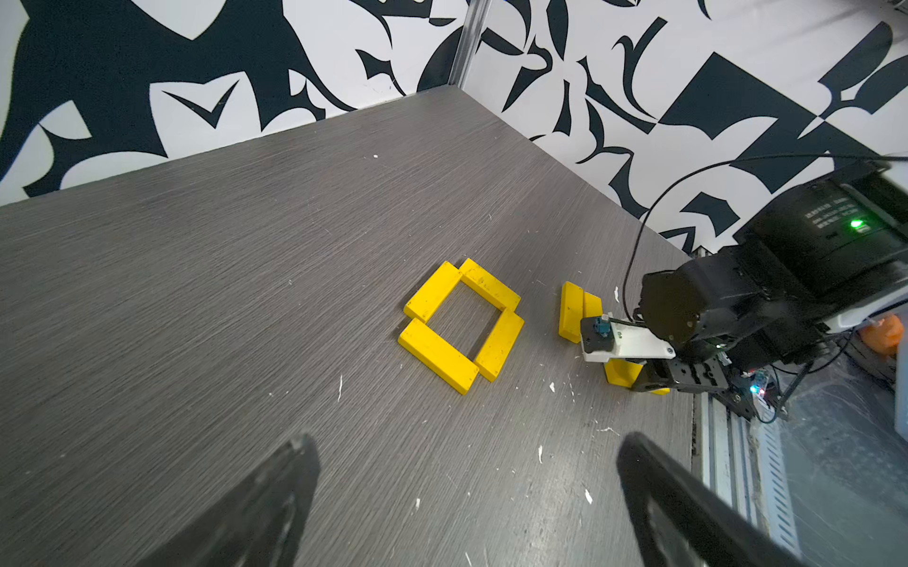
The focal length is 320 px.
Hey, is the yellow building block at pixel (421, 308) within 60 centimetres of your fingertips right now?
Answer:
Yep.
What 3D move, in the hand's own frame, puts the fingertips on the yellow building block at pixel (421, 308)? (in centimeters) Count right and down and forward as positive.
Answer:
(-4.5, 10.9, 24.5)
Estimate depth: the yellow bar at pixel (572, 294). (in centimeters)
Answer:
47.5
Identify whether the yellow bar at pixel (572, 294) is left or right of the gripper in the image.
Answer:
right
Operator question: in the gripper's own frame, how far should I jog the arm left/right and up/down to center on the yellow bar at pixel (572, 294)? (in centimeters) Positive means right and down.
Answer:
(16.7, 15.2)
